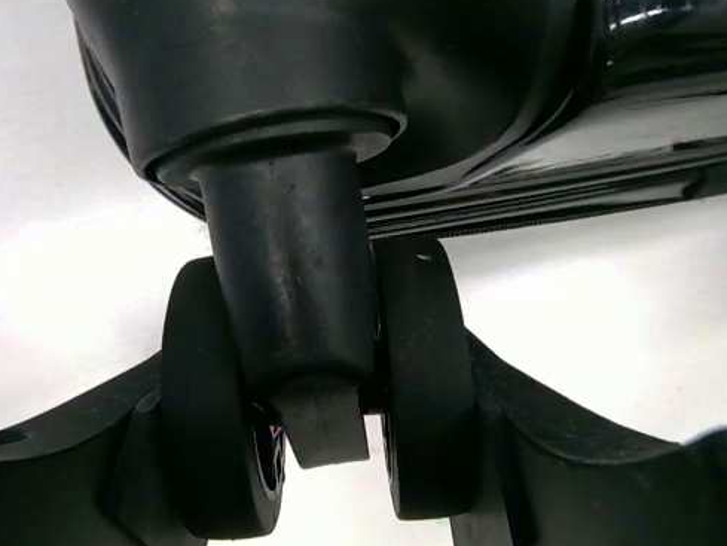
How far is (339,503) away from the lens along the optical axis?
1.003ft

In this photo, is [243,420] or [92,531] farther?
[243,420]

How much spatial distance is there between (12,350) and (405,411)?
0.255 m

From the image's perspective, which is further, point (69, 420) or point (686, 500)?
point (69, 420)

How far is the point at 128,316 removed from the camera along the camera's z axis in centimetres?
28.6

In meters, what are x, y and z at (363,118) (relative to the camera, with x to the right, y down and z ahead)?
(0.000, -0.023, 0.085)

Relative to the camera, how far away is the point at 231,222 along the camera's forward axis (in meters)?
0.086

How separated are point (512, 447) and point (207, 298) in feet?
0.182

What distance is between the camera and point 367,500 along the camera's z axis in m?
0.308

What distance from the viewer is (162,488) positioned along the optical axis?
9.2 centimetres

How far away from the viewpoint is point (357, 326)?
0.300ft

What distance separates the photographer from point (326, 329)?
88mm

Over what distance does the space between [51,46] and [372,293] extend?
265 mm

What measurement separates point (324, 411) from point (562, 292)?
0.261 metres

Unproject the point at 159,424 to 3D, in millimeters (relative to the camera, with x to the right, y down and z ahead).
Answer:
(-32, 24, 91)

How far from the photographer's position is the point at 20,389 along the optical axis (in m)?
0.278

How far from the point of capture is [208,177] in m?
0.086

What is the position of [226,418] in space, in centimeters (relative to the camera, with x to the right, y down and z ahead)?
(-2.2, 2.3, 9.2)

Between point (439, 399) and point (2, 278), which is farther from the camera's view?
point (2, 278)

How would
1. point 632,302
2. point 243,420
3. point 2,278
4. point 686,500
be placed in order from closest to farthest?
point 686,500, point 243,420, point 2,278, point 632,302

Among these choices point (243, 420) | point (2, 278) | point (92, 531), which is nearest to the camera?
point (92, 531)

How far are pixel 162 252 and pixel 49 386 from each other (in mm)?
84

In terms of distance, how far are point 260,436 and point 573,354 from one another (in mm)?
268
